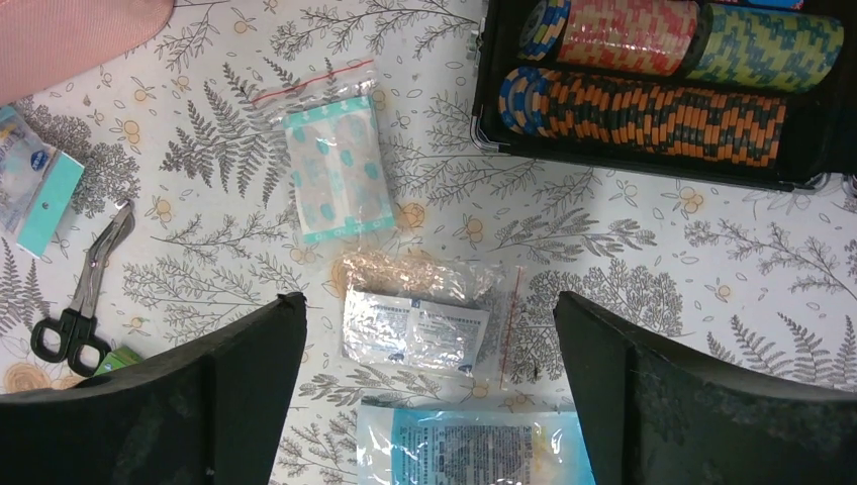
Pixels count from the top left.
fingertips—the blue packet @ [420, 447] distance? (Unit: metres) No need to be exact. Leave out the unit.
0.20

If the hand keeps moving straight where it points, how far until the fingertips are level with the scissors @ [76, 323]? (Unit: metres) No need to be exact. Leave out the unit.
0.09

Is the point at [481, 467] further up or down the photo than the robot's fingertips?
down

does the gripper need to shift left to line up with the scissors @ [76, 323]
yes

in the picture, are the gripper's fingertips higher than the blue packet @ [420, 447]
yes

